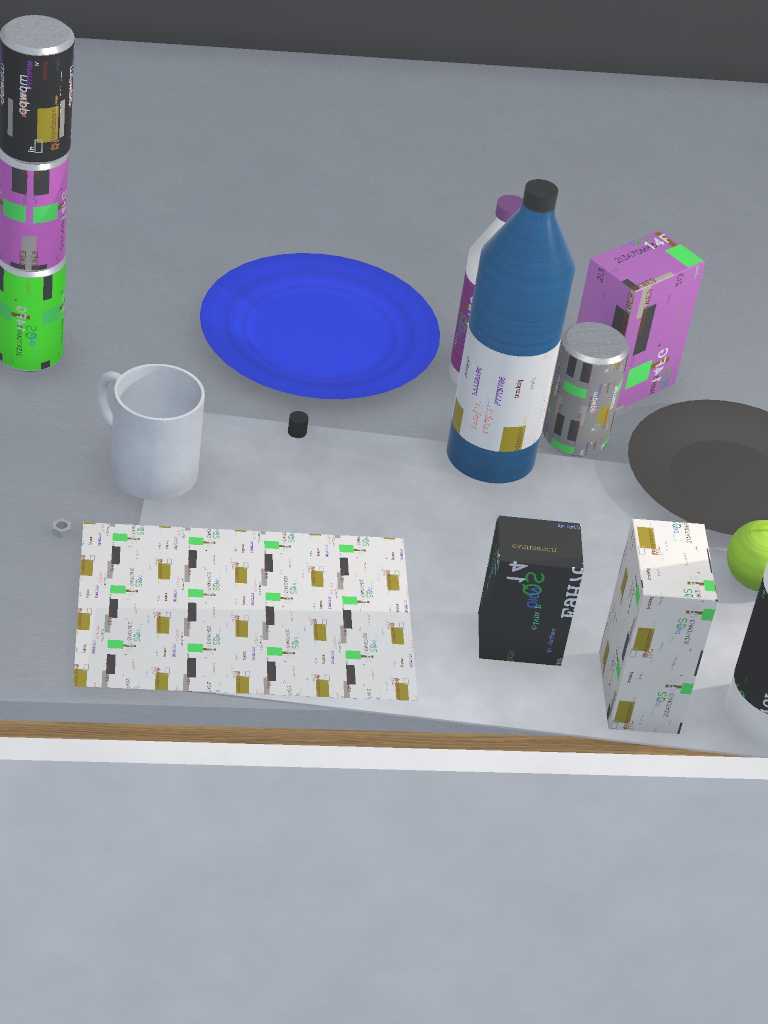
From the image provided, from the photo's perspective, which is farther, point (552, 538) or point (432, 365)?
point (432, 365)

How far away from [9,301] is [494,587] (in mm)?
579

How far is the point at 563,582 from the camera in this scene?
79.97 inches

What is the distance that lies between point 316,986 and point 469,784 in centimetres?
23.9

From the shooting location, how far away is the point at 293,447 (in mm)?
2283

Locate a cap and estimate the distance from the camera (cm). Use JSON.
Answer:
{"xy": [298, 424], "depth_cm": 228.3}

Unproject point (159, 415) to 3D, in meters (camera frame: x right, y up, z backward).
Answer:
(-0.213, 0.092, -2.238)

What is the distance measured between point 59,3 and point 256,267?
1.706 ft

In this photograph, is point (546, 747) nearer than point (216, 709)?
No

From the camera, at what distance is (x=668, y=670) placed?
1.999 m

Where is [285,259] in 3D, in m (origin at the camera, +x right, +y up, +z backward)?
(-0.104, 0.267, -2.494)

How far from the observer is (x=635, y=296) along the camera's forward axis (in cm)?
228.6

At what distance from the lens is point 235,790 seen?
1588 mm

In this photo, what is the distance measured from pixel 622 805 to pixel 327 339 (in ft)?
2.967

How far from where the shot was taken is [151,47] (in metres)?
2.815

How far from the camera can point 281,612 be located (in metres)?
2.108

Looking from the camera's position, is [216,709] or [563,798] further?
[216,709]

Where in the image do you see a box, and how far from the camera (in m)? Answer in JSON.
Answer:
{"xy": [657, 626], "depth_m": 1.965}

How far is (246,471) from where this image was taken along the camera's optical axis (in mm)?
2248
